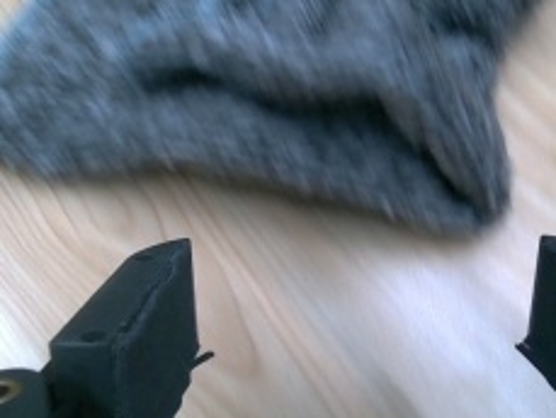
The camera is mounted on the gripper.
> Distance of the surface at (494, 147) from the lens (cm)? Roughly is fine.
About 14 centimeters.
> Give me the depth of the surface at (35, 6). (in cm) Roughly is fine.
About 16 centimeters.
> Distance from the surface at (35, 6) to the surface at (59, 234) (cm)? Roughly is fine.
About 7 centimeters.
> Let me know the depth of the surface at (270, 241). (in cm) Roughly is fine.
About 14 centimeters.
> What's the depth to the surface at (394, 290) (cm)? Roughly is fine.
About 14 centimeters.
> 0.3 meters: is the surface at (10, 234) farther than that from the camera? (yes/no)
No.
